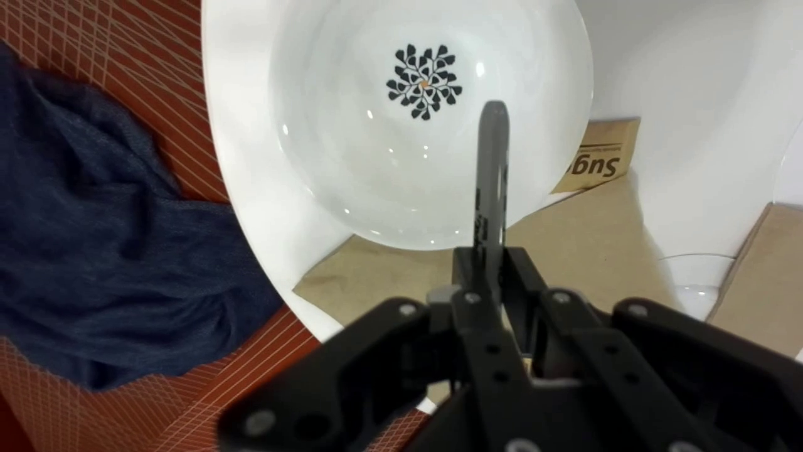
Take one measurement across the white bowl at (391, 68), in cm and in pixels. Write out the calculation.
Real size ~ 14.6 cm
Edges: (275, 124), (586, 124)
Apparent size = 586 - 275 = 311 px
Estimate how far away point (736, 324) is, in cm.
35.5
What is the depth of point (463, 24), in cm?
24.6
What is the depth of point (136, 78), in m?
0.533
